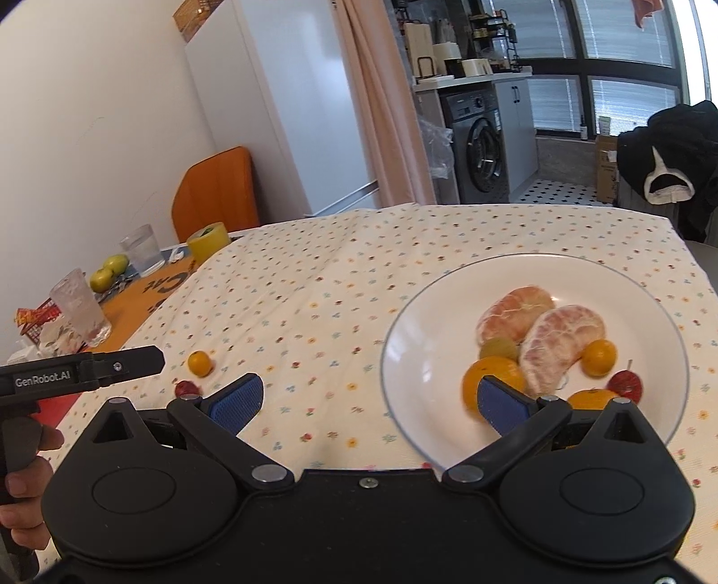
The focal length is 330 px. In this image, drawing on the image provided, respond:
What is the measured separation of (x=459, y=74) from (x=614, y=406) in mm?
2023

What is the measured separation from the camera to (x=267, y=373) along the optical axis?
0.920 feet

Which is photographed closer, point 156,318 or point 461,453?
point 461,453

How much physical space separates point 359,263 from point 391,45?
3.512 ft

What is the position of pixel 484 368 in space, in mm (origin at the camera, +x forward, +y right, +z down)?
(187, 68, 42)

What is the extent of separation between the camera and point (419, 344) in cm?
23.4

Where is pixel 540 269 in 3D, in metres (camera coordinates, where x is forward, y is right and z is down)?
(0.250, 0.141, -0.023)

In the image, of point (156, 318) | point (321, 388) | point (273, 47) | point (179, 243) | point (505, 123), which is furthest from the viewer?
point (505, 123)

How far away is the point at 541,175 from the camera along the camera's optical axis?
2315 millimetres

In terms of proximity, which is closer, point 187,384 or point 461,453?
point 461,453

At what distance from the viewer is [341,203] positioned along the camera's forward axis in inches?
44.35

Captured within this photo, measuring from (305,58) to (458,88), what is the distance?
0.905 meters

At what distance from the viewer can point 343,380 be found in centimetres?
25.3

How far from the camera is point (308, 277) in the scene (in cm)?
39.9

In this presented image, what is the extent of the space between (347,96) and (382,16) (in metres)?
0.370

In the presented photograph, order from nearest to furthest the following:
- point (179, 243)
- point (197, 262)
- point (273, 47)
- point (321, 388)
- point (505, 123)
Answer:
point (321, 388), point (197, 262), point (273, 47), point (179, 243), point (505, 123)

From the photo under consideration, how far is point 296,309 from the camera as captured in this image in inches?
13.58

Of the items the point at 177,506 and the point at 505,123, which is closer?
the point at 177,506

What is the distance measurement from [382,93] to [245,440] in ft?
3.883

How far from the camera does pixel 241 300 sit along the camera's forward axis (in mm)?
400

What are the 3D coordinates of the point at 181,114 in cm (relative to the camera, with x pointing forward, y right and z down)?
(107.0, -77.7, -75.3)

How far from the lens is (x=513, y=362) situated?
184 millimetres

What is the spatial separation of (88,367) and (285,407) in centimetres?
15.0
